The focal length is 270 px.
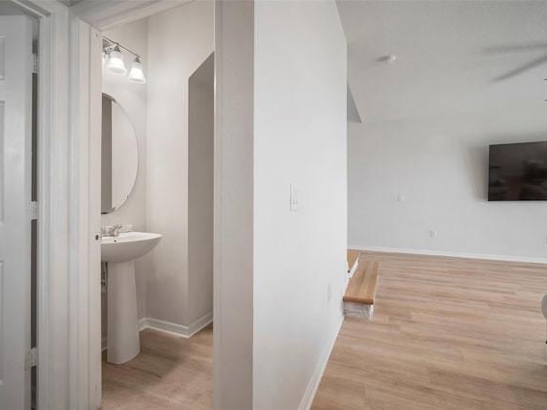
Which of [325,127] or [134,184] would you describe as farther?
[134,184]

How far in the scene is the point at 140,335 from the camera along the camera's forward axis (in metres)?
2.23

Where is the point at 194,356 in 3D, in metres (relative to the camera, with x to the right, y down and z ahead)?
(-0.56, 1.07, 1.94)

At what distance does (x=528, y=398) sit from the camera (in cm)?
157

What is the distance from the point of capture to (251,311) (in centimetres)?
88

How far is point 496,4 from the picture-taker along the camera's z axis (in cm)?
211

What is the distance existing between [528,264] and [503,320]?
10.3ft

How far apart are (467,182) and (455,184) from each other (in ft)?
0.68

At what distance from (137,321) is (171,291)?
0.36 meters

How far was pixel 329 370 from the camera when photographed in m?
1.83

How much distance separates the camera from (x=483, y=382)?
171 centimetres

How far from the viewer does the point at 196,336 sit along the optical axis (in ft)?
7.29

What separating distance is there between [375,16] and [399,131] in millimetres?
3932

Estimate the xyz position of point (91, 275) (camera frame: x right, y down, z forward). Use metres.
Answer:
(-0.91, 0.36, 1.38)

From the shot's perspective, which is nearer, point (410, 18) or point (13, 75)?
point (13, 75)

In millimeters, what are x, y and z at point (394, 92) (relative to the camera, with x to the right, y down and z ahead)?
(1800, -1670, 4084)

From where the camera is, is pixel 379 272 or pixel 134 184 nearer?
pixel 134 184

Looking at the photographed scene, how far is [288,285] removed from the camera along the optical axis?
119 cm

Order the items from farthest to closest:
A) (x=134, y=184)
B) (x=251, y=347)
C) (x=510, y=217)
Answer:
1. (x=510, y=217)
2. (x=134, y=184)
3. (x=251, y=347)

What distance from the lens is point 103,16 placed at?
132cm

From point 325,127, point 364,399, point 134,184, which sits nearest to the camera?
point 364,399

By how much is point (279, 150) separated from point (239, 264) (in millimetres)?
465

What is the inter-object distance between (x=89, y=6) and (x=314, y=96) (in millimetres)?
1191
